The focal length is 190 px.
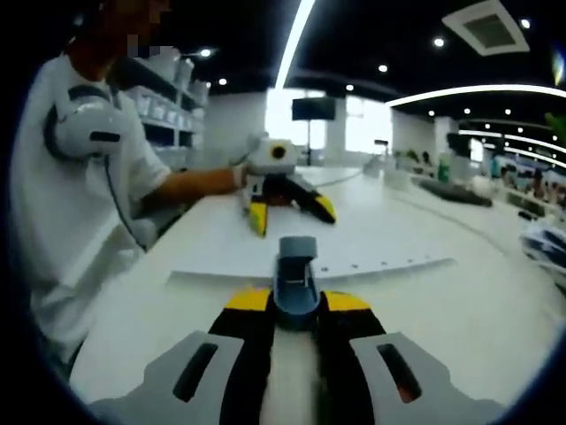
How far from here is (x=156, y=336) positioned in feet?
0.242

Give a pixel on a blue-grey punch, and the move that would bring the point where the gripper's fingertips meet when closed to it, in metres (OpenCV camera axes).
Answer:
(295, 277), offset (-0.010, -0.009, -0.009)

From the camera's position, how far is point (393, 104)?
415.6cm

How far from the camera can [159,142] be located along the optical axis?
166.7cm

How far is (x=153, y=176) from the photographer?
37.1 cm

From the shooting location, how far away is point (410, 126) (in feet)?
14.233

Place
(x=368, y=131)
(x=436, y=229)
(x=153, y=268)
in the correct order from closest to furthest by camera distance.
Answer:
(x=153, y=268), (x=436, y=229), (x=368, y=131)

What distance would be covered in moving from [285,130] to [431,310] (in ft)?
14.723

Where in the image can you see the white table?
[461, 311]

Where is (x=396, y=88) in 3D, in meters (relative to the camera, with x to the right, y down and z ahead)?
(2.512, -2.891, 3.393)

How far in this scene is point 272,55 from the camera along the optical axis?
2682 mm

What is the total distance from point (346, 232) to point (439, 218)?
0.224 meters

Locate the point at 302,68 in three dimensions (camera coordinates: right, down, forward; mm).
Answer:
(206, -2972, 3249)

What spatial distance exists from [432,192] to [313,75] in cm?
395.5

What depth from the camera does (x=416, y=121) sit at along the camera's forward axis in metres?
4.301

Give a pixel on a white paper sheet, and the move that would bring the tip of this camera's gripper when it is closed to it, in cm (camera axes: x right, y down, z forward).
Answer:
(353, 242), offset (6.0, -1.4, 8.6)

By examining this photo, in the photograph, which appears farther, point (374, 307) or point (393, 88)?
point (393, 88)

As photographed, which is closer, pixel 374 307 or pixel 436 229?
pixel 374 307

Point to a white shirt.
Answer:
(80,203)

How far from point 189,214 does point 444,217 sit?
0.493 meters

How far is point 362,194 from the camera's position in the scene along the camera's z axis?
46.6 centimetres
